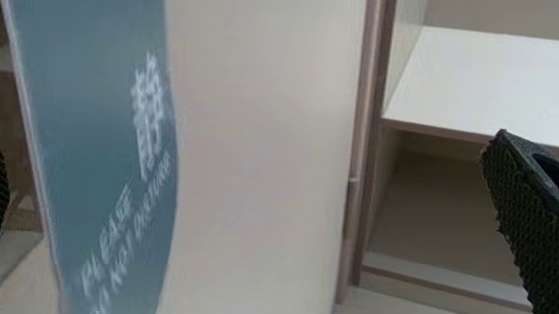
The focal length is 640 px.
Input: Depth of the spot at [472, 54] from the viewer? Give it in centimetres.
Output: 139.7 cm
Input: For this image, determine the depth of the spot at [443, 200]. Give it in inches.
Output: 62.1 in
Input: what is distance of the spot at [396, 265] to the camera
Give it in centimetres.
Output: 139.3 cm
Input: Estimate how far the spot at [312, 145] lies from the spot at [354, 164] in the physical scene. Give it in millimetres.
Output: 346 mm
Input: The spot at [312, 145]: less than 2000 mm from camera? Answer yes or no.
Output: yes
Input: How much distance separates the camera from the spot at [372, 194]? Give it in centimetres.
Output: 123.3 cm
